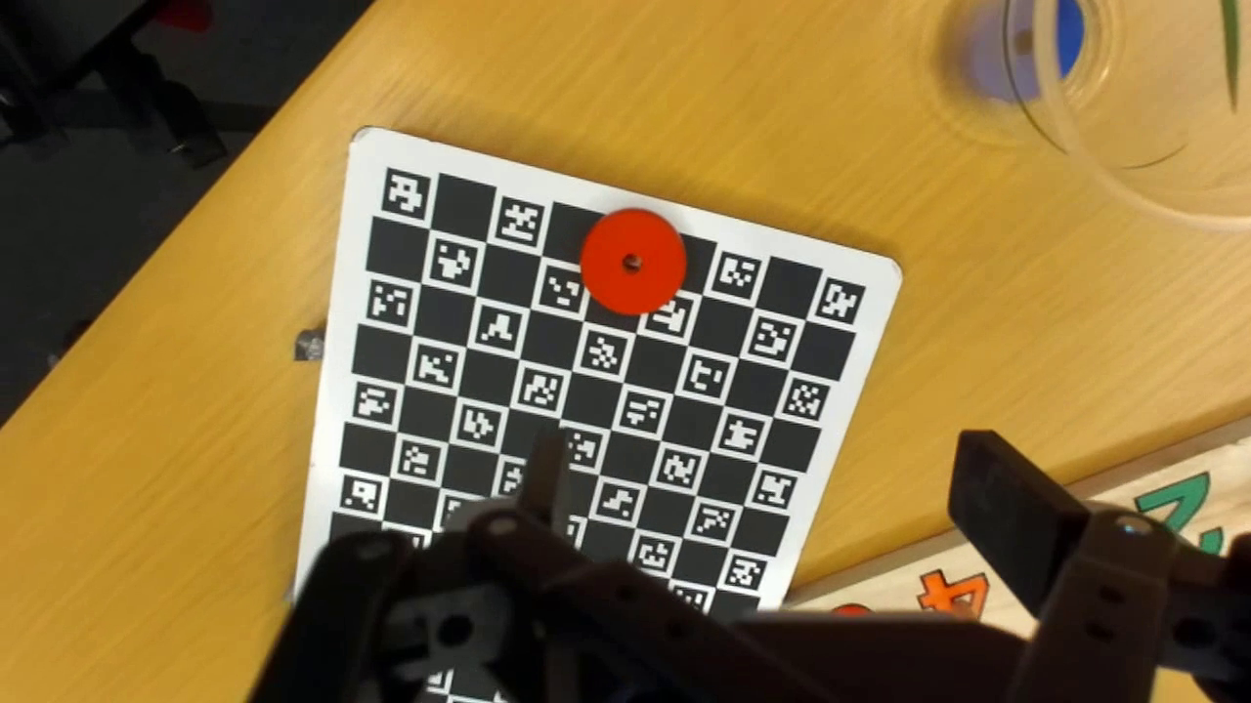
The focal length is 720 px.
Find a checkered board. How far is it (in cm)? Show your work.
Location: (701, 392)
Edges: (326, 353), (848, 420)
Span in pixels = sqrt((848 - 326)^2 + (420 - 353)^2) = 526 px
Real span ≈ 19.9 cm
Distance = focal length * real span / span in pixels = 720 * 19.9 / 526 = 27.2 cm
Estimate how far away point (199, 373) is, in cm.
29.2
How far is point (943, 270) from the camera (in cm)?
26.7
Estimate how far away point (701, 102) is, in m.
0.25
